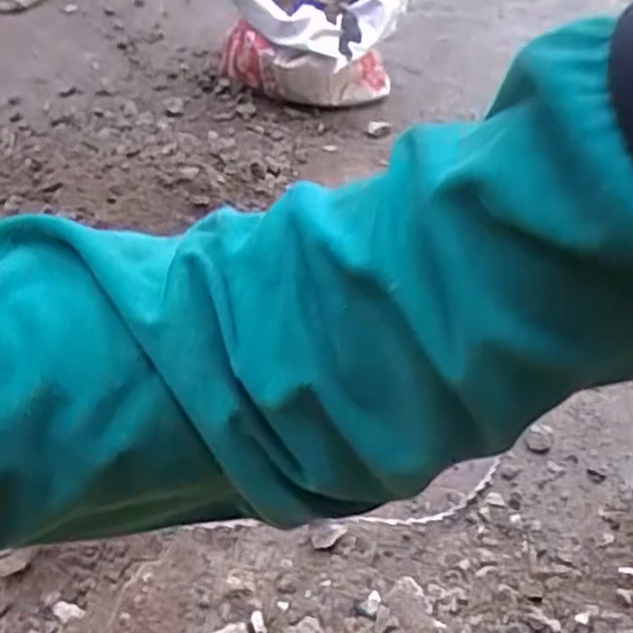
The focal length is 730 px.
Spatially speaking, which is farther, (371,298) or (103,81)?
(103,81)

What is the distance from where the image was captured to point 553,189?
139mm

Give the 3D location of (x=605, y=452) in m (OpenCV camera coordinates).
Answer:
(0.382, 0.179, 0.966)

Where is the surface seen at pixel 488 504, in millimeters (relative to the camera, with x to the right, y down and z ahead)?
(212, 231, 906)

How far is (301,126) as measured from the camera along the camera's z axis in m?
1.520

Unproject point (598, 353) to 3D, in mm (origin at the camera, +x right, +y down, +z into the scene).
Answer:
(61, 8, 158)

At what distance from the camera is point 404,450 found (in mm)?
201

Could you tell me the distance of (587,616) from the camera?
2.635 feet

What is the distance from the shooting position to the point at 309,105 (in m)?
1.552

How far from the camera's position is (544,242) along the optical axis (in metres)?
0.142

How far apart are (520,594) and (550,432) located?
9.07 inches

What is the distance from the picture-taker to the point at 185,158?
1320 mm

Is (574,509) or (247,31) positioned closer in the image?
(574,509)

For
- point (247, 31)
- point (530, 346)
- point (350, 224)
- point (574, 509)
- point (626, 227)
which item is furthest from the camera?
point (247, 31)

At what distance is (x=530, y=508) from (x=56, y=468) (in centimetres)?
80.6

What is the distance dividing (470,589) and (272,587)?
0.718 ft

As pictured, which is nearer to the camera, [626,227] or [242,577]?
[626,227]

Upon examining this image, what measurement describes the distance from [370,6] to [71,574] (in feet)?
3.702

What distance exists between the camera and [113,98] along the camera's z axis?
1.558 meters

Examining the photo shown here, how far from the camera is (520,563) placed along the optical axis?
33.57 inches

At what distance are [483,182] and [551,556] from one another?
32.05 inches

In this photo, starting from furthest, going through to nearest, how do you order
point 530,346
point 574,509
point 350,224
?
point 574,509, point 350,224, point 530,346

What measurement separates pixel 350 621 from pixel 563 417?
420mm
